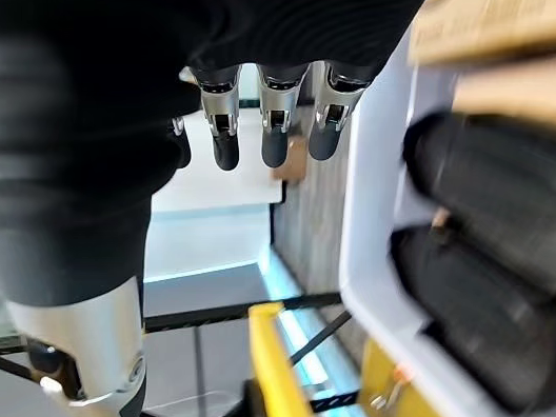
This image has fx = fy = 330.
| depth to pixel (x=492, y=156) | 14.0 inches |
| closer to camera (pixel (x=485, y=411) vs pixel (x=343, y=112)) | Pixel (x=343, y=112) |
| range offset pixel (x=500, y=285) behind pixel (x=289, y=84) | 8.6 inches |
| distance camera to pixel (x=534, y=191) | 12.4 inches |
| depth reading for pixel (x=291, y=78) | 5.0 inches |
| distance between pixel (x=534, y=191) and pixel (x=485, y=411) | 8.9 inches |
